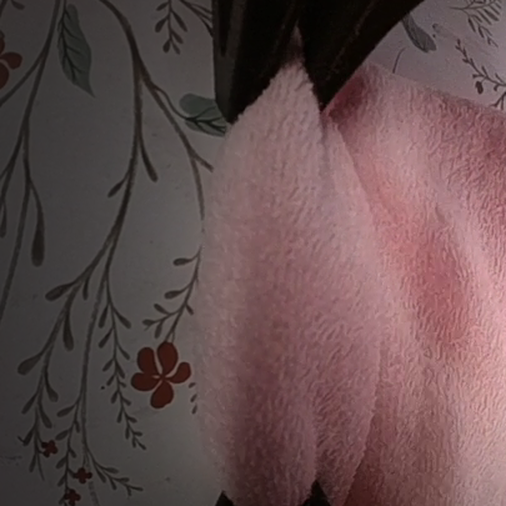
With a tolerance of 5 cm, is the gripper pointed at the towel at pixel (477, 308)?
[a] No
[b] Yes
a
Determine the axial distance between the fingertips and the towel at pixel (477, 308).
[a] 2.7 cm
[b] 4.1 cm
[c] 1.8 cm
b
